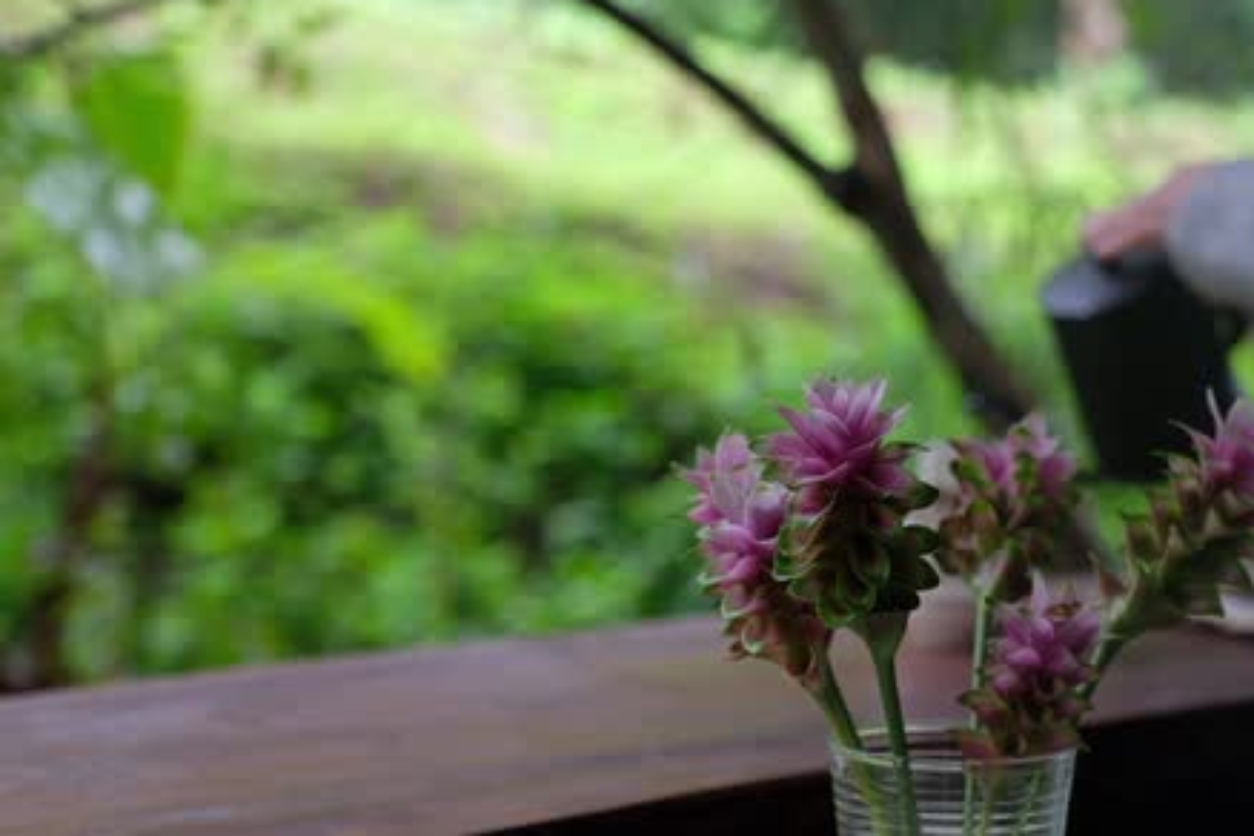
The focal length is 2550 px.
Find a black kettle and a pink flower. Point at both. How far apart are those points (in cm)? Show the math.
Black kettle: at (1140, 356), depth ≈ 139.0 cm
Pink flower: at (751, 559), depth ≈ 95.2 cm
Gap across the image ≈ 21.1 cm
Depth gap = 139.0 - 95.2 = 43.8 cm
Total distance = sqrt(gap across the image^2 + depth gap^2) = sqrt(21.1^2 + 43.8^2) = 48.6 cm
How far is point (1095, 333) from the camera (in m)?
1.388
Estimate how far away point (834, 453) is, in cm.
93.4
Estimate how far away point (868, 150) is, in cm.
160.7
